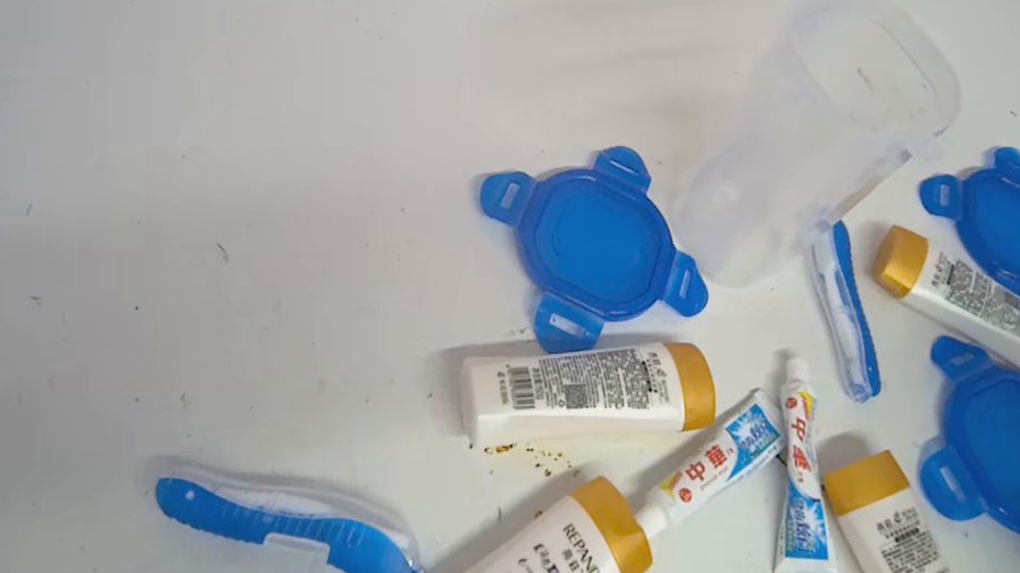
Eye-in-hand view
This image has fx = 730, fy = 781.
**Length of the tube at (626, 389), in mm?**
121 millimeters

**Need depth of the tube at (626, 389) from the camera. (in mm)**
342 millimeters

